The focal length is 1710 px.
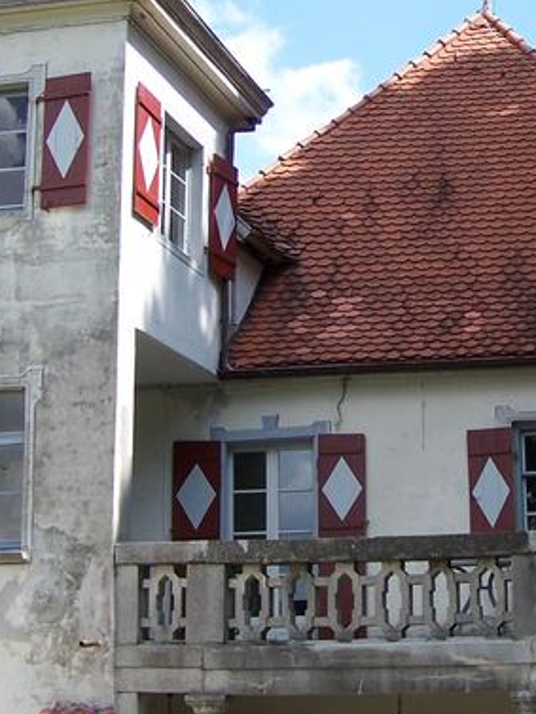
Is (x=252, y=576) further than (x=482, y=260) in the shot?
No

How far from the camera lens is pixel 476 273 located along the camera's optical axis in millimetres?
16221

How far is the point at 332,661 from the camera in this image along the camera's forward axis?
41.4 ft

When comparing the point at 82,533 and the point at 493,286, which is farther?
the point at 493,286

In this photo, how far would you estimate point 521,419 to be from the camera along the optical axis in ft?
50.1

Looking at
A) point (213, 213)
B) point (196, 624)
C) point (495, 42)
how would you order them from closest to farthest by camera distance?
point (196, 624) → point (213, 213) → point (495, 42)

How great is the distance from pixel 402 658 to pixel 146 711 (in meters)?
2.04

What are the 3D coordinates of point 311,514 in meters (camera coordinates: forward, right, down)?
(15.78, 0.40, 1.45)

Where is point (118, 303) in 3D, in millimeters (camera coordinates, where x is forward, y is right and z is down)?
(13681, -1186, -423)

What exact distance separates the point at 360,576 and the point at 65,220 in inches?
149

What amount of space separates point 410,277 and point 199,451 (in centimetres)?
262

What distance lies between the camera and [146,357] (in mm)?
15116

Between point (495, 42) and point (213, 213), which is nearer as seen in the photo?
point (213, 213)

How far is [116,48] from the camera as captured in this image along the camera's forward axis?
1408 cm

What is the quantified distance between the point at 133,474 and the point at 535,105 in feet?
19.1

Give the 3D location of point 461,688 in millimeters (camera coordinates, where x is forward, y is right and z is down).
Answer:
(12388, 1401, 2403)

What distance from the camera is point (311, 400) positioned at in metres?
15.8

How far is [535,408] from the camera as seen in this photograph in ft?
50.2

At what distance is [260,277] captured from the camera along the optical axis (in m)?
17.0

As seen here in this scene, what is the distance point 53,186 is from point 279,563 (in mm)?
3626

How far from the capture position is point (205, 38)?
15275mm

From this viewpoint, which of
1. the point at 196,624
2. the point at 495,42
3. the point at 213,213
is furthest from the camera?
the point at 495,42

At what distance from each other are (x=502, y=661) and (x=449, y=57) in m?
8.69
